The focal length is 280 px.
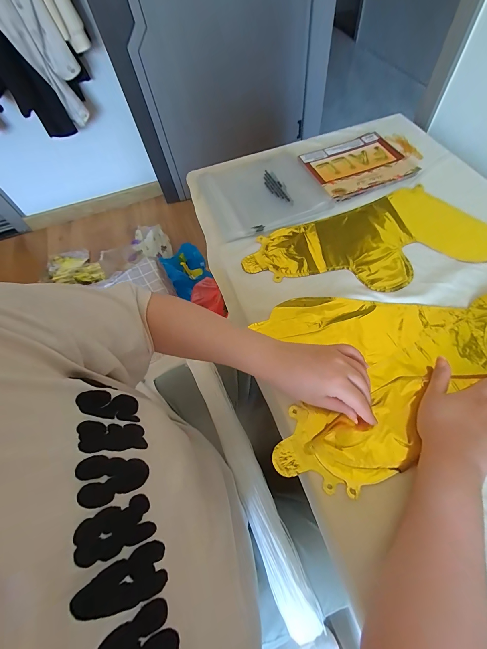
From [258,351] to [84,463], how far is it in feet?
0.707

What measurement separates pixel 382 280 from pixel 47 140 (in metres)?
1.651

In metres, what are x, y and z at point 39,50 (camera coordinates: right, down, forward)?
(-0.763, -1.034, 1.074)

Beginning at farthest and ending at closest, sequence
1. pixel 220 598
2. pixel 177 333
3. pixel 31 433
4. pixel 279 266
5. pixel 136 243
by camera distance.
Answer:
1. pixel 136 243
2. pixel 279 266
3. pixel 177 333
4. pixel 220 598
5. pixel 31 433

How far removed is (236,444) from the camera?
56.0cm

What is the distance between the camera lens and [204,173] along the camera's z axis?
617 millimetres

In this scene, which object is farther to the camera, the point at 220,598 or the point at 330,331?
the point at 330,331

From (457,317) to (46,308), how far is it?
521 mm

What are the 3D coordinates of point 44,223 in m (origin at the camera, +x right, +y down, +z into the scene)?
(-1.212, -0.626, 1.770)

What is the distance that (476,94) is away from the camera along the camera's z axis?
0.937 m

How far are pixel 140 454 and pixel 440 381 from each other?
35.6 centimetres

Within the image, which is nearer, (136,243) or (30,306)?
(30,306)

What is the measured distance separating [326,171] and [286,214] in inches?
6.14

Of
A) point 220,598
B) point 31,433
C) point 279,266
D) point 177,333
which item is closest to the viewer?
point 31,433

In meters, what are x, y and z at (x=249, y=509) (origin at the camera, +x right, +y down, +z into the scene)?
(0.013, 0.315, 0.485)

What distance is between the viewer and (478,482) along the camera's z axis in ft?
0.907

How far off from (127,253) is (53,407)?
49.30 inches

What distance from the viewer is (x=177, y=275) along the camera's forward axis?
3.818 ft

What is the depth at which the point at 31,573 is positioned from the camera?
159 millimetres

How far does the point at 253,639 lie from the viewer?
0.249 meters

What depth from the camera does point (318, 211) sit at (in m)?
0.539

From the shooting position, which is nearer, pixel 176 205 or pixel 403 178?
pixel 403 178

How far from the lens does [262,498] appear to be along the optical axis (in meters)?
0.494
